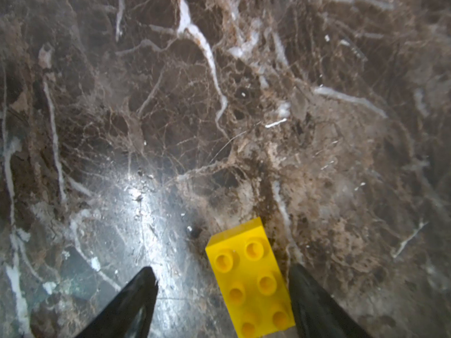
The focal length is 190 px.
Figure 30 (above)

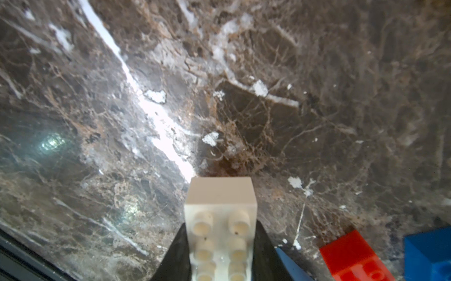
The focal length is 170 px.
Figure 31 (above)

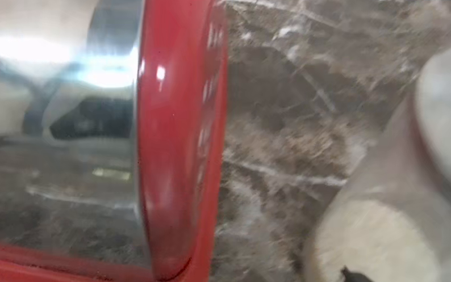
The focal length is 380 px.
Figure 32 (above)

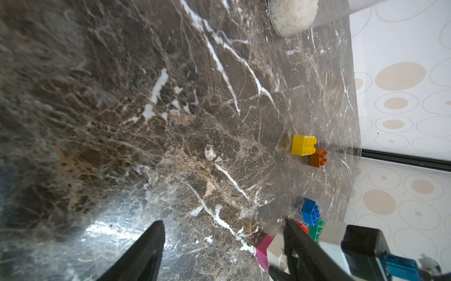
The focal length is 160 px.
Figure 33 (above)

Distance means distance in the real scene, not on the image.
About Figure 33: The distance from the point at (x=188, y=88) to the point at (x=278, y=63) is 0.148 metres.
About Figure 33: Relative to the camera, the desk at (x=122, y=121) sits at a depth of 0.108 metres.
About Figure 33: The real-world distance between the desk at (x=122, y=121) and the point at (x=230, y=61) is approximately 0.115 metres.
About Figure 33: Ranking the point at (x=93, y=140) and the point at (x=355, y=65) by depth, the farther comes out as the point at (x=355, y=65).
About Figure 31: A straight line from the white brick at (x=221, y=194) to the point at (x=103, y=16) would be 0.101 metres long.
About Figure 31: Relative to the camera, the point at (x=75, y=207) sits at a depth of 0.125 metres.
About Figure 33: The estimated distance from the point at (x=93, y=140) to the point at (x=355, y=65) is 0.698 metres.
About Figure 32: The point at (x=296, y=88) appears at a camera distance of 0.329 metres.
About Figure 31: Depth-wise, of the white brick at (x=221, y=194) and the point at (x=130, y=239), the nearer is the white brick at (x=221, y=194).
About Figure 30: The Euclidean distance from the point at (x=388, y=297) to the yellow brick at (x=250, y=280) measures 0.080 metres.
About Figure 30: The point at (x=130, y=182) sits 0.123 metres from the camera.
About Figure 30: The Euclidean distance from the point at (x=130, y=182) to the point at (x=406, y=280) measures 0.169 metres.
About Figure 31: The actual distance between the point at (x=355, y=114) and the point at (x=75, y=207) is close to 0.201 metres.
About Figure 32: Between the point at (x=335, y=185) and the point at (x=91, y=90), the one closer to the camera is the point at (x=91, y=90).
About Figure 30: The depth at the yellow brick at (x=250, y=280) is 0.092 metres.
